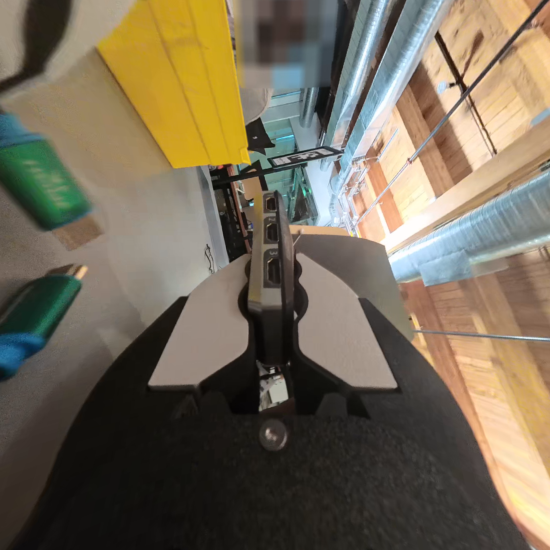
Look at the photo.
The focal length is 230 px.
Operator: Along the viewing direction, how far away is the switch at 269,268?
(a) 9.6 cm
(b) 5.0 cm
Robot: (a) 9.6 cm
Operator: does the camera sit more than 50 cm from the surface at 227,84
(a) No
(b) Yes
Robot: (a) No
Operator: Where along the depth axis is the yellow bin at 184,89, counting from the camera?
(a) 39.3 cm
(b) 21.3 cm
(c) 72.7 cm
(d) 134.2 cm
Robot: (b) 21.3 cm
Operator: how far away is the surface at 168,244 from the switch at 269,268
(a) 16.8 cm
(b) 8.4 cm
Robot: (a) 16.8 cm
